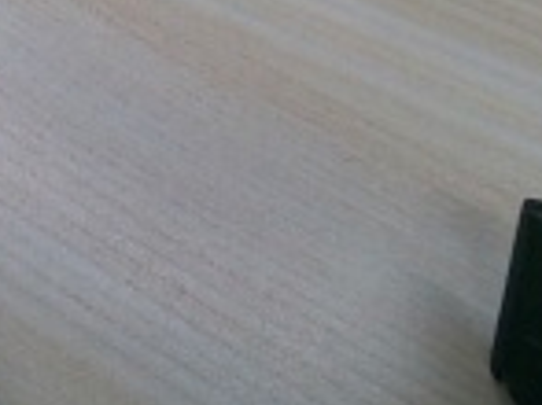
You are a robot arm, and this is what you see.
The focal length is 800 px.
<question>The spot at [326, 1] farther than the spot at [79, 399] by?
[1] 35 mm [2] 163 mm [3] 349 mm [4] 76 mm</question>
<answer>1</answer>
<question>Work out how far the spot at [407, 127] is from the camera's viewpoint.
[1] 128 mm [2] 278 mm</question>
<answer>1</answer>
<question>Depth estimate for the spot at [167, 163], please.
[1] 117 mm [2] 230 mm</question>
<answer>1</answer>
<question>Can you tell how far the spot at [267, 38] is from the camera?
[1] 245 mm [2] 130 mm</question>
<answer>2</answer>
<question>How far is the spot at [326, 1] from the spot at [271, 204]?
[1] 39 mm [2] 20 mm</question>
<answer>1</answer>
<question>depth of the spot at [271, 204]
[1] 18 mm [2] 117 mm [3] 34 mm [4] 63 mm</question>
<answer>2</answer>
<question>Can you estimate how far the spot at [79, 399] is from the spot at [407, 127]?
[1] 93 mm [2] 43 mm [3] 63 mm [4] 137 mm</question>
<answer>3</answer>
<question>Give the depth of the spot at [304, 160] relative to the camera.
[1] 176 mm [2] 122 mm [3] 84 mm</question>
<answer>2</answer>
